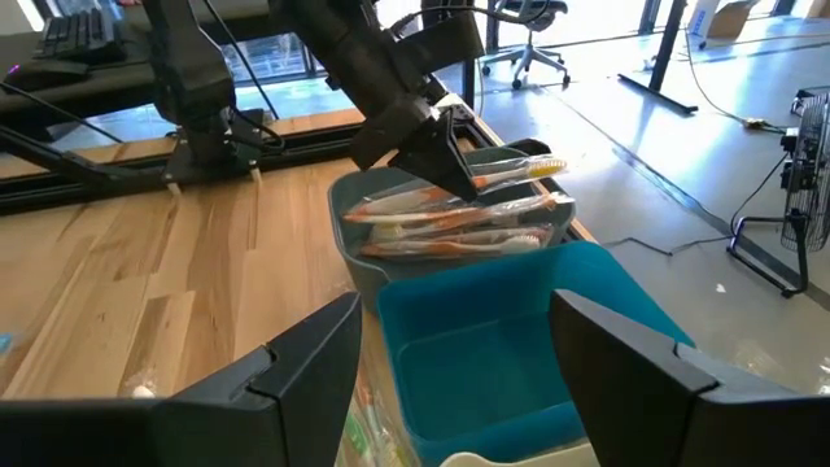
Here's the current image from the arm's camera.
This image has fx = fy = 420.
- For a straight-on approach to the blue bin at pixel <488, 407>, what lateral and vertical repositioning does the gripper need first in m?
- 0.035 meters to the right, then 0.166 meters down
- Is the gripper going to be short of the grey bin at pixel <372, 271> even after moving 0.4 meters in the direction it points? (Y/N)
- N
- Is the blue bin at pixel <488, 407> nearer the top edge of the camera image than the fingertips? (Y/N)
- N
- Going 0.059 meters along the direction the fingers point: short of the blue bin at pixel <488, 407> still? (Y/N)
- Y
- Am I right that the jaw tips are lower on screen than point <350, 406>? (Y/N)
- N
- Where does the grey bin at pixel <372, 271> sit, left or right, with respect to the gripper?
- Left
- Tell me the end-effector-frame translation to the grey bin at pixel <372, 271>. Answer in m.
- 0.049 meters to the left, then 0.082 meters down, then 0.188 meters forward
